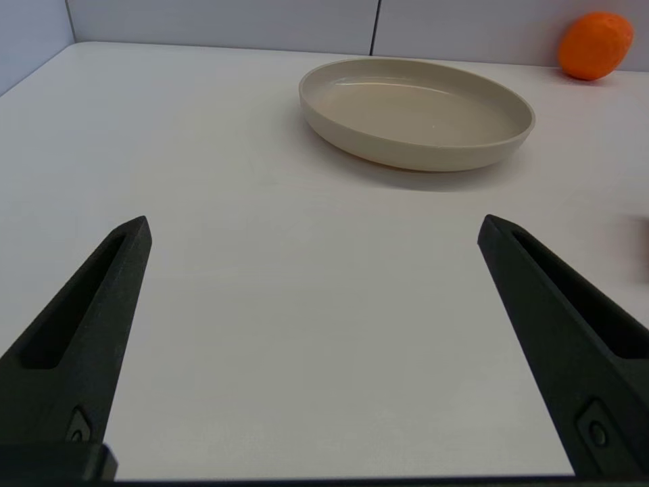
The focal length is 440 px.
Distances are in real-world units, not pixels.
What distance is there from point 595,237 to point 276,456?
26.7cm

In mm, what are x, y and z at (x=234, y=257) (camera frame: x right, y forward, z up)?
(-56, 263, -9)

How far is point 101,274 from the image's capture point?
9.3 cm

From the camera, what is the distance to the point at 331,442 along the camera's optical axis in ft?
0.600

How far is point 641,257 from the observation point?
0.997ft

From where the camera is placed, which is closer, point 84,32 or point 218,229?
point 218,229

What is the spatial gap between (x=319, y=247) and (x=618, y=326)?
20.2 centimetres

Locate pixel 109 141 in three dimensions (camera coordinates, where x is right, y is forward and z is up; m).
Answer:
(-0.184, 0.359, 0.088)

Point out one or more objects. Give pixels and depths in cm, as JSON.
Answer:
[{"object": "plate", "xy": [416, 111], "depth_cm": 44.8}]

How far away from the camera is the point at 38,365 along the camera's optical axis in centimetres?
7.2

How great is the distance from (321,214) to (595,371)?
0.236m

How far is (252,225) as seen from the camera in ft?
0.951

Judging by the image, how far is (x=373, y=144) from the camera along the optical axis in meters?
0.339

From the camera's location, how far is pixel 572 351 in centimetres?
8.7

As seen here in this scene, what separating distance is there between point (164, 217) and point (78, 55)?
0.380 m

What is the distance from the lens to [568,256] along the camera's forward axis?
11.73 inches

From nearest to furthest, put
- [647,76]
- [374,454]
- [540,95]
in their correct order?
[374,454] < [540,95] < [647,76]

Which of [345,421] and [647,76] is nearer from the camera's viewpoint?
[345,421]
